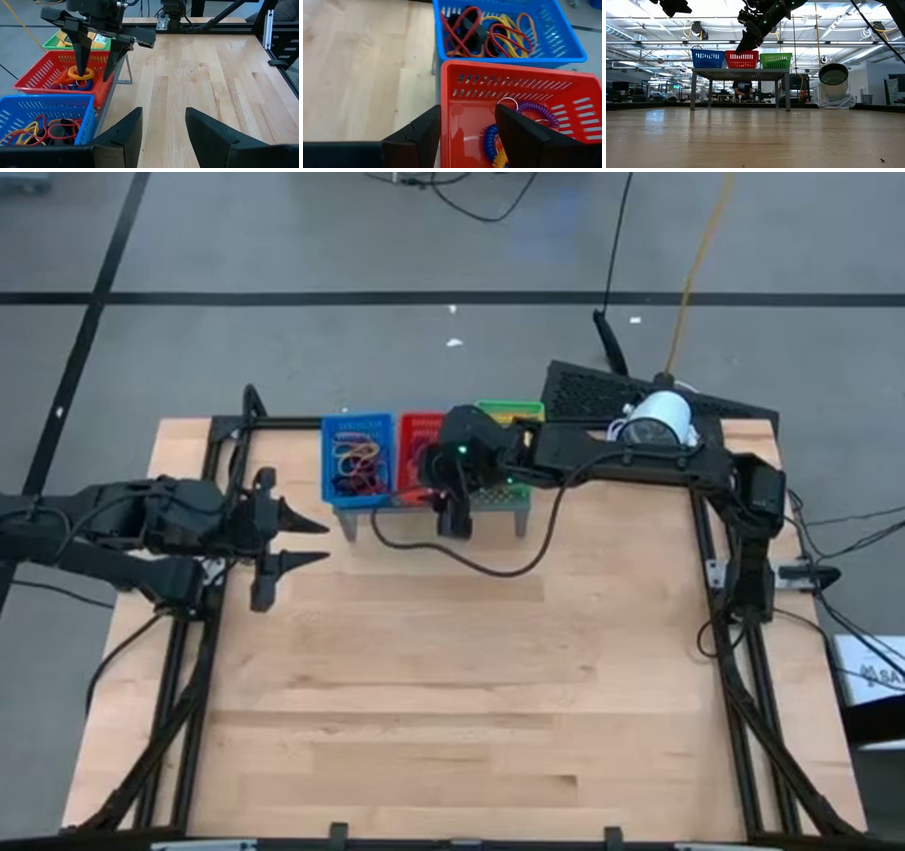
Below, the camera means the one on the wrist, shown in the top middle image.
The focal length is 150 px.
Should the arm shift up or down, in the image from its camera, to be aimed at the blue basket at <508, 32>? up
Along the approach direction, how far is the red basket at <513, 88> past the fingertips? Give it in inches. 1.8 inches
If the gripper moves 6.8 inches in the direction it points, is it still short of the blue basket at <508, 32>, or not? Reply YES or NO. NO
